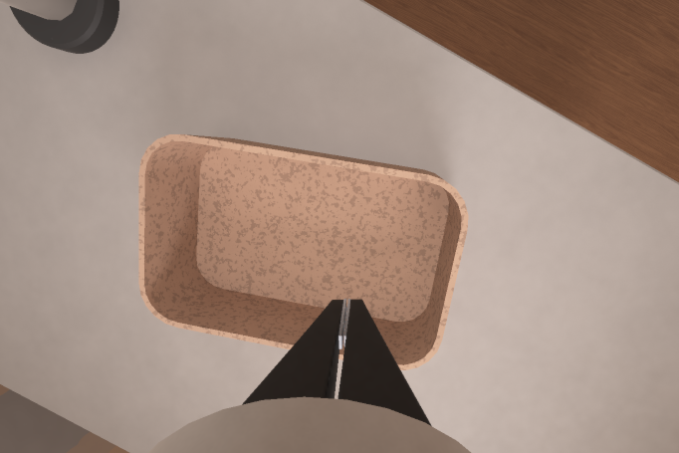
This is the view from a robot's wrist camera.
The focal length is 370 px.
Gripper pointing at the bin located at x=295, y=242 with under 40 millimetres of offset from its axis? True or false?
False
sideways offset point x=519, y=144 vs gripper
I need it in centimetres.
Right: 13.9 centimetres
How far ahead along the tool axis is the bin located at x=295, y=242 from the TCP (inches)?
7.5 inches
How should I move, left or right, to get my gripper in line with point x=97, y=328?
Left
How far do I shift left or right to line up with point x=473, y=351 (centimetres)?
Right: 11.3 centimetres
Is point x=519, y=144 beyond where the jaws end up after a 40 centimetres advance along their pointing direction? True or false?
False
